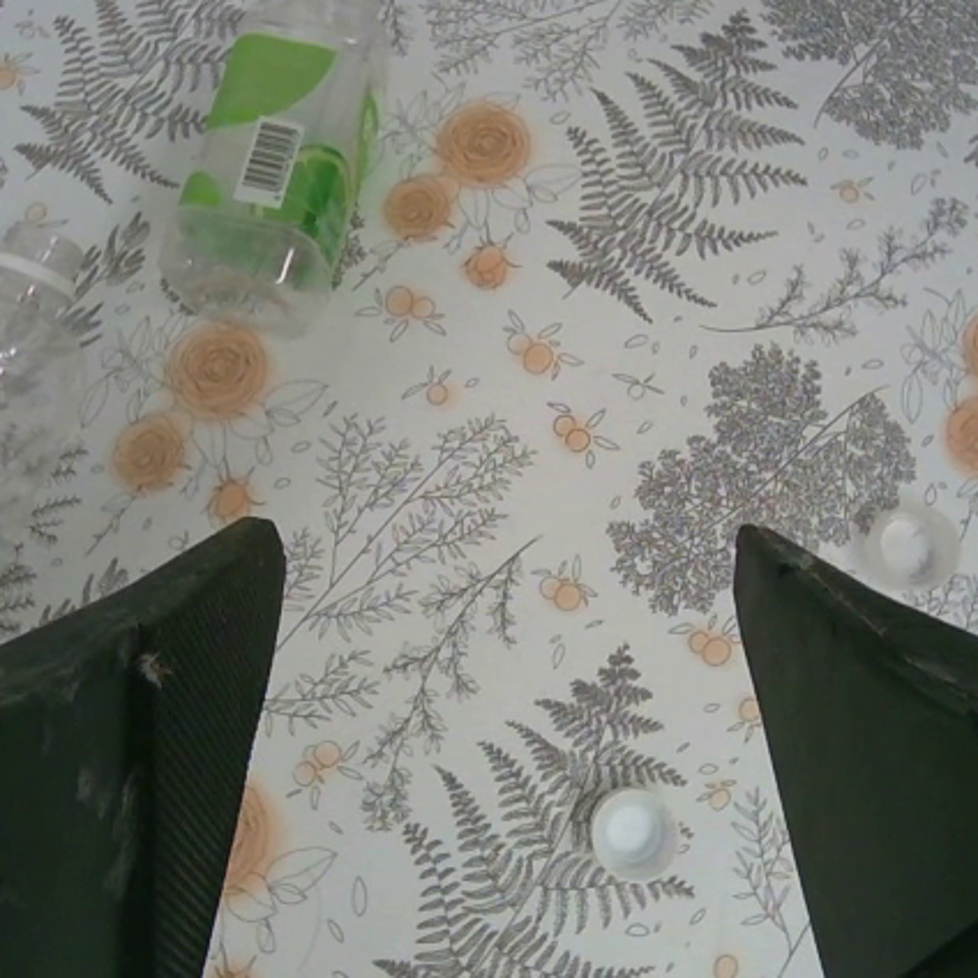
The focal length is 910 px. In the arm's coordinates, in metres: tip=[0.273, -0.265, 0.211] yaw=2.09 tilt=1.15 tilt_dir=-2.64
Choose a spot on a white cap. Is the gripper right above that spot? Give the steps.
White cap: at (637, 829)
Where the gripper would land: (488, 620)
Gap right in the image ≈ 0.055 m
Gap up in the image ≈ -0.074 m
Image right, in the arm's axes = (cos(yaw), sin(yaw)) = (cos(2.09), sin(2.09)) = (-0.496, 0.868)
Image up, in the arm's axes = (-sin(yaw), cos(yaw)) = (-0.868, -0.496)
Move = gap right * image right + gap up * image up = 0.055 * (-0.496, 0.868) + (-0.074) * (-0.868, -0.496) = (0.037, 0.084) m
New position = tip + move = (0.273, -0.265) + (0.037, 0.084) = (0.310, -0.181) m
Distance to move = sqrt(0.037^2 + 0.084^2) = 0.092 m
Lined up (within 0.02 m)? 0.092 >= 0.02, so no
